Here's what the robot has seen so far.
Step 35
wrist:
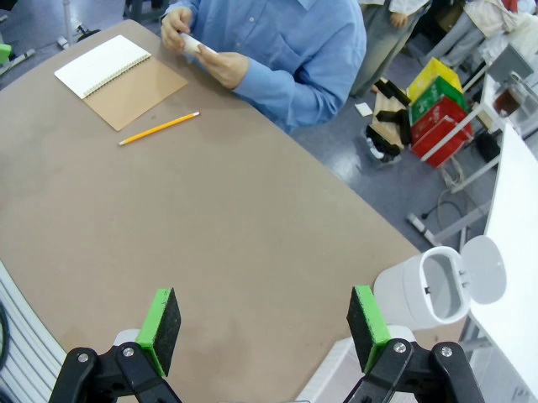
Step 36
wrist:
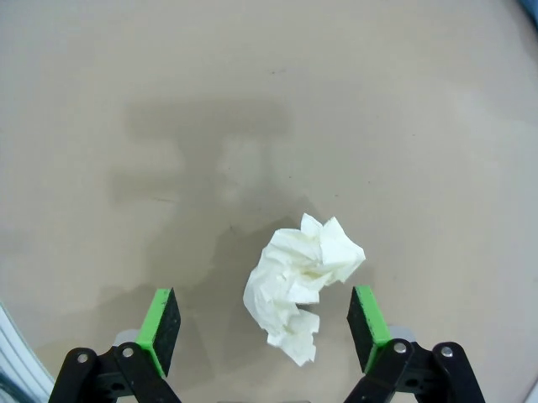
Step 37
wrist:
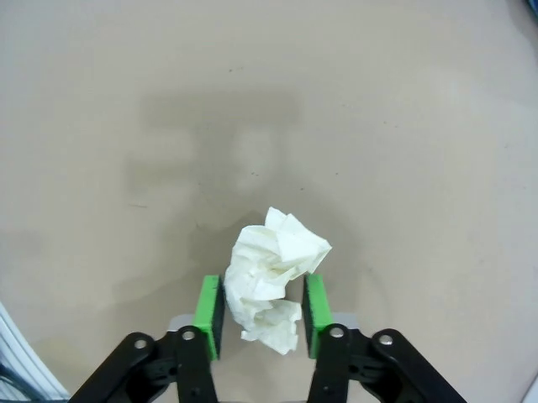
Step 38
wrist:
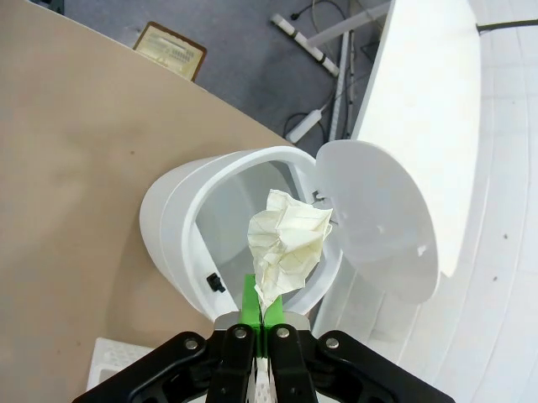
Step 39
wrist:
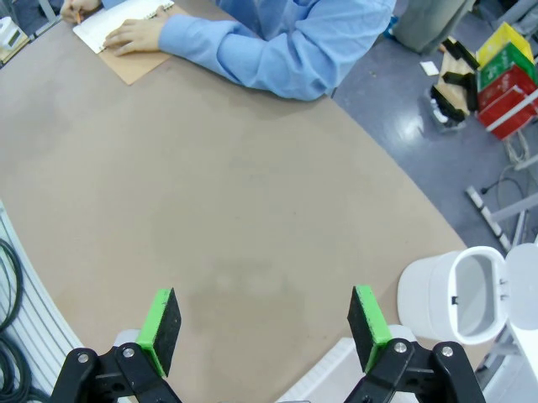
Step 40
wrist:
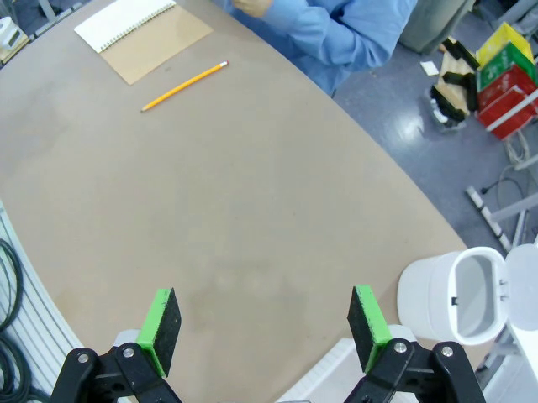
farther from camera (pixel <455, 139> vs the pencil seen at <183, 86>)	pixel <455, 139>
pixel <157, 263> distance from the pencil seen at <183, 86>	0.31 meters
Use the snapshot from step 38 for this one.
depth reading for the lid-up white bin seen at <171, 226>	0.19 meters
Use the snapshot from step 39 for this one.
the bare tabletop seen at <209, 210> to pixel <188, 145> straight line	0.12 meters
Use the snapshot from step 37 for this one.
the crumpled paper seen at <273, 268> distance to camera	0.13 meters
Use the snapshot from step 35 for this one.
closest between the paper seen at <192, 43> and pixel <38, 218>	pixel <38, 218>
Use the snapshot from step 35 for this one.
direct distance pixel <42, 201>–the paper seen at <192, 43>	0.43 meters
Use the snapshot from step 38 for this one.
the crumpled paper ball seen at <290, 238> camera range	0.12 meters
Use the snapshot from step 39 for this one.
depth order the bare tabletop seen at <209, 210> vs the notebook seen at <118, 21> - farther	the notebook
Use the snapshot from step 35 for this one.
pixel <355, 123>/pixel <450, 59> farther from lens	pixel <450, 59>
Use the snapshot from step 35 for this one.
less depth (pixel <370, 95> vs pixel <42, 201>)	pixel <42, 201>
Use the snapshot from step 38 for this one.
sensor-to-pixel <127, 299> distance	0.28 meters
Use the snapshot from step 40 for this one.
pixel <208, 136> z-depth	0.49 meters
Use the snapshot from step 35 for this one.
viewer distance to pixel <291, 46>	0.60 meters
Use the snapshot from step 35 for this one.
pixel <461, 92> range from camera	2.08 meters
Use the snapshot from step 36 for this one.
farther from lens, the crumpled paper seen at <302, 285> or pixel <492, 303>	pixel <492, 303>
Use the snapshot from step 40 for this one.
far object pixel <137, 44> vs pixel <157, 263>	pixel <137, 44>
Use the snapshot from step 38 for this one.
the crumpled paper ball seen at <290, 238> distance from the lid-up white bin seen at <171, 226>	0.10 meters
